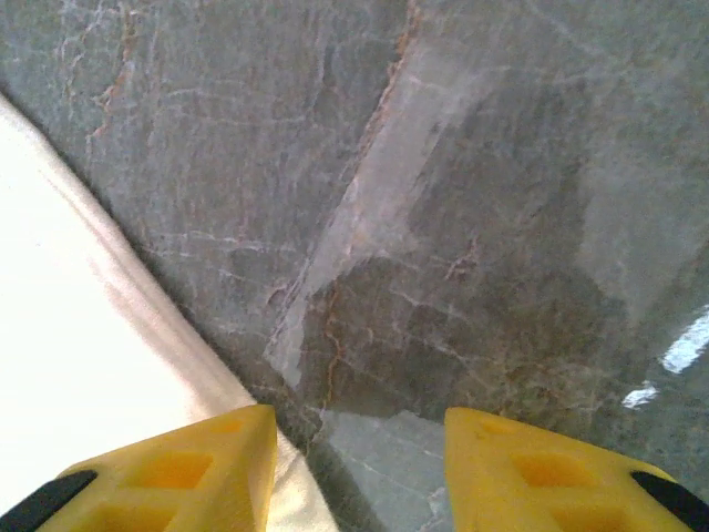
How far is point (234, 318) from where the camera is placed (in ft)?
0.335

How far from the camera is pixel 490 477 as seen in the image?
63mm

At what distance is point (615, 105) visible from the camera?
7.0cm

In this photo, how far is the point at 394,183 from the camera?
8.4 centimetres

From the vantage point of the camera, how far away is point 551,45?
7.1cm

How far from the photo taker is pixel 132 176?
0.102 m

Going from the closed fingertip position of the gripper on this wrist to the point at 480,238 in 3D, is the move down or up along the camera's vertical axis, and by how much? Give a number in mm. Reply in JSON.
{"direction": "up", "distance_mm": 40}

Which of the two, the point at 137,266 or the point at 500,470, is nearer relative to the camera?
the point at 500,470

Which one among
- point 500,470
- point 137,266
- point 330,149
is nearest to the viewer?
point 500,470

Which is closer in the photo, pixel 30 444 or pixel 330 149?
pixel 330 149

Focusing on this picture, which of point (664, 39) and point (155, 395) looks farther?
point (155, 395)

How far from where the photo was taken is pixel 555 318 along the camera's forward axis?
3.16 inches

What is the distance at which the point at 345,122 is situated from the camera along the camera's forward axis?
8.4 centimetres

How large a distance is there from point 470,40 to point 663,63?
0.030m

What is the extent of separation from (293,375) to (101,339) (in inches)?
2.20

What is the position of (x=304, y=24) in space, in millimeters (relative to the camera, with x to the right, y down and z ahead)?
(-10, -45, 82)

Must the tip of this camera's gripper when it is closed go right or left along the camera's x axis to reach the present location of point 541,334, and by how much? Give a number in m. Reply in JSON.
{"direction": "right", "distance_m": 0.034}

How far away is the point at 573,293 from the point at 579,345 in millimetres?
10

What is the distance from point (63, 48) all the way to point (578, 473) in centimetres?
13.6

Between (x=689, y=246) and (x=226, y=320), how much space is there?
0.307ft

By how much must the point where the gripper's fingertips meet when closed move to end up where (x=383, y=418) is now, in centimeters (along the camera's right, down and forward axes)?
(0.5, -0.1, 0.3)

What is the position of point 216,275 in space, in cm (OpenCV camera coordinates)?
(-3.3, 0.3, 10.1)

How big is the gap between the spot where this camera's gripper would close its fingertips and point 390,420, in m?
0.007

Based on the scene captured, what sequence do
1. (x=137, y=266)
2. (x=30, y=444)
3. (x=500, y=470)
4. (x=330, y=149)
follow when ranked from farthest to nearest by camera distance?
(x=30, y=444) → (x=137, y=266) → (x=330, y=149) → (x=500, y=470)

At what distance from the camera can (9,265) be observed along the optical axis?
0.121 meters

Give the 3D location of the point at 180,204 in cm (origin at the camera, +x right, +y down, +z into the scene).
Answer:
(-4.1, -1.3, 9.9)

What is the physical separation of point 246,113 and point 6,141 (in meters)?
0.069
